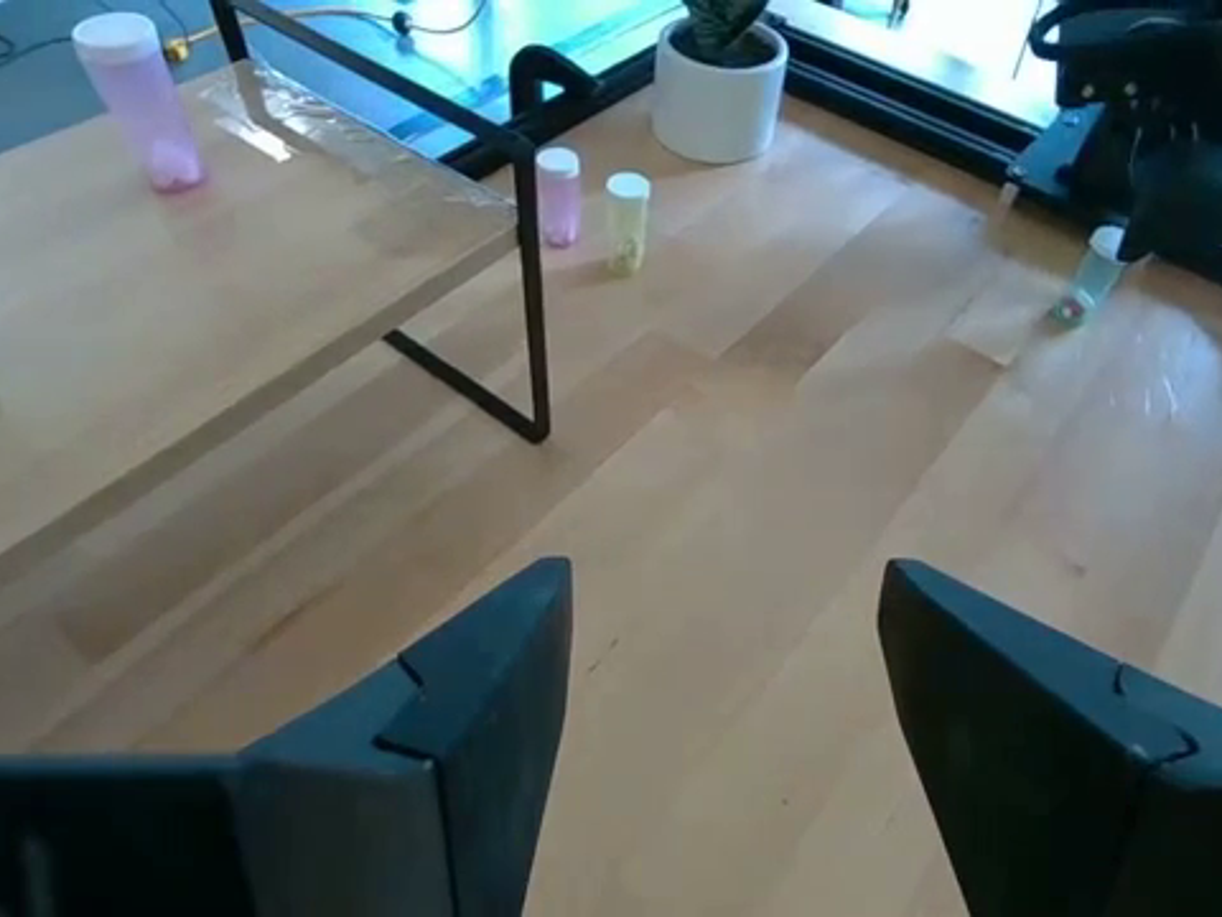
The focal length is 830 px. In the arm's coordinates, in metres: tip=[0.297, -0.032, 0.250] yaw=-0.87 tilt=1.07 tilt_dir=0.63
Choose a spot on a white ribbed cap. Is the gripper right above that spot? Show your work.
White ribbed cap: pixel (113, 36)
Going straight down, the gripper lands: below the image
Offset right in the image ~ -0.203 m
Offset up in the image ~ 0.255 m
Image right, in the arm's axes = (cos(yaw), sin(yaw)) = (cos(-0.87), sin(-0.87)) = (0.645, -0.764)
Image up, in the arm's axes = (-sin(yaw), cos(yaw)) = (0.764, 0.645)
Move = offset right * image right + offset up * image up = -0.203 * (0.645, -0.764) + 0.255 * (0.764, 0.645) = (0.064, 0.320) m
Target = tip + move = (0.297, -0.032) + (0.064, 0.320) = (0.361, 0.288) m
Distance to move = sqrt(0.064**2 + 0.320**2) = 0.326 m
Lined up (within 0.02 m)? 0.326 >= 0.02, so no
